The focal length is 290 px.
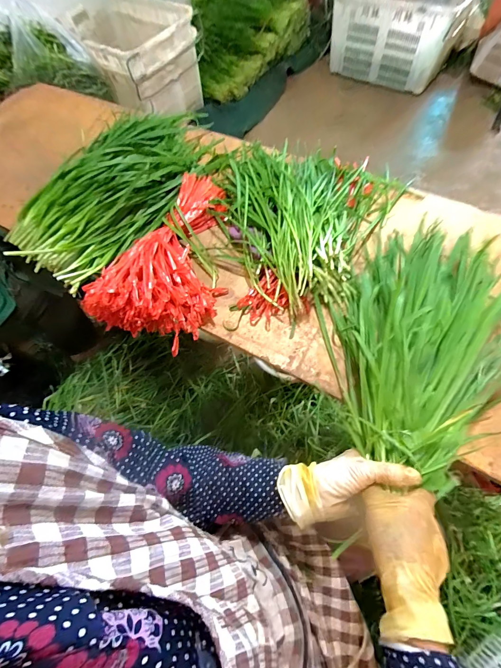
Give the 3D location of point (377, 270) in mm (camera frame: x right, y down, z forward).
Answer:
(222, -112, 512)

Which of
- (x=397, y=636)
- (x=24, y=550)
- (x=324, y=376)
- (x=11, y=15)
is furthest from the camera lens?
(x=11, y=15)

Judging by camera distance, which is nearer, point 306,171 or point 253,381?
point 306,171

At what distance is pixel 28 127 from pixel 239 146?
0.591 m

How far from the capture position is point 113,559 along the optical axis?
183mm

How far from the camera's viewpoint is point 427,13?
57.55 inches

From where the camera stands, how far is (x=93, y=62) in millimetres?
1280

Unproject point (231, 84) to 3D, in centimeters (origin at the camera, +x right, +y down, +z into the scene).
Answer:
(-11.9, -154.9, 181.5)

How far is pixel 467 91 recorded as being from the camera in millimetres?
1694

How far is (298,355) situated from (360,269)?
0.645ft

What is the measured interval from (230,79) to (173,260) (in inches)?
75.92

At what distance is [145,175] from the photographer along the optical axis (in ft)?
1.912

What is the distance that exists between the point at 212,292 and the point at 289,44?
2417mm

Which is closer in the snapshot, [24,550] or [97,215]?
[24,550]

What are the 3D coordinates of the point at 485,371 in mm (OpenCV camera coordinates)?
(321, 52, 400)

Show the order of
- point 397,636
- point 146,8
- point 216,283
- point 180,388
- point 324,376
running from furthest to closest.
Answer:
point 146,8
point 180,388
point 216,283
point 324,376
point 397,636

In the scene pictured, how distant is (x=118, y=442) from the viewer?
302mm

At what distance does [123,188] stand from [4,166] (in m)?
0.458

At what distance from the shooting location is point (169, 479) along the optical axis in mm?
303

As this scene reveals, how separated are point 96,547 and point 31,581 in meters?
0.040

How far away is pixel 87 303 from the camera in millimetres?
466

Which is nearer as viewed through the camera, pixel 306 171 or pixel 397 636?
pixel 397 636

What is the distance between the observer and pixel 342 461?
0.344 meters
